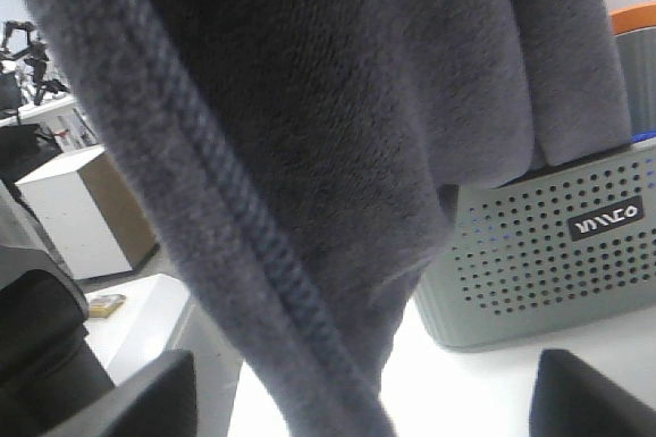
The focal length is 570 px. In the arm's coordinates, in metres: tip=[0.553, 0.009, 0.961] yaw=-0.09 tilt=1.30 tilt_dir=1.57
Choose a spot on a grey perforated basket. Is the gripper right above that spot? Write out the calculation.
Grey perforated basket: at (568, 217)
Where the gripper would land: below the image
Error right in the image: about 0.101 m
Error up in the image: about 0.230 m
Image right, in the arm's axes = (cos(yaw), sin(yaw)) = (cos(-0.09), sin(-0.09)) = (0.996, -0.090)
Image up, in the arm's axes = (-sin(yaw), cos(yaw)) = (0.090, 0.996)
Move = error right * image right + error up * image up = 0.101 * (0.996, -0.090) + 0.230 * (0.090, 0.996) = (0.121, 0.220) m
Goal = tip + move = (0.553, 0.009) + (0.121, 0.220) = (0.674, 0.229) m
Distance to move = sqrt(0.121^2 + 0.220^2) = 0.251 m
Lined up (within 0.02 m)? 0.251 >= 0.02, so no
